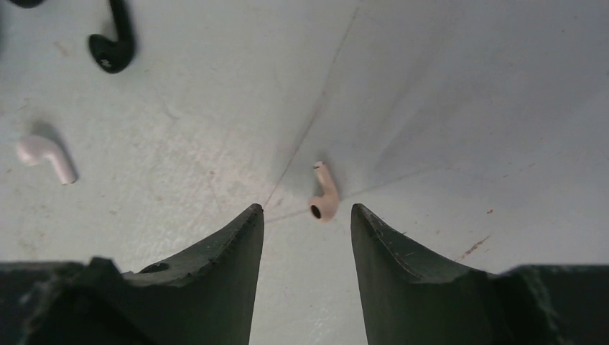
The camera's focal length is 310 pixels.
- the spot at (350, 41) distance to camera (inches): 5.2
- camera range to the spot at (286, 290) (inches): 7.7
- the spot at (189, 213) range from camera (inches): 7.0
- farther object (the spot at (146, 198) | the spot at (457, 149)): spot at (146, 198)
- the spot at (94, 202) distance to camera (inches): 7.0
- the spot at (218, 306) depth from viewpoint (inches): 3.0
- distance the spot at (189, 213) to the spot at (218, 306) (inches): 4.3
